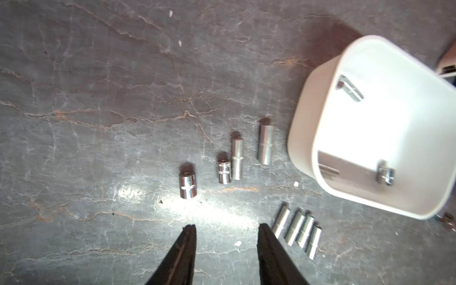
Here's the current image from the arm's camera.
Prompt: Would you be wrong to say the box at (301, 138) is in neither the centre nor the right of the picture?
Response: yes

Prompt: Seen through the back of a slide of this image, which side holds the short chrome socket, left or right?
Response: left

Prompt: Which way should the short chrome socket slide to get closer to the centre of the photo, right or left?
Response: left

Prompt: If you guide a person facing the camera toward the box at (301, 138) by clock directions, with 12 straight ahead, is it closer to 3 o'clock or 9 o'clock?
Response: 9 o'clock

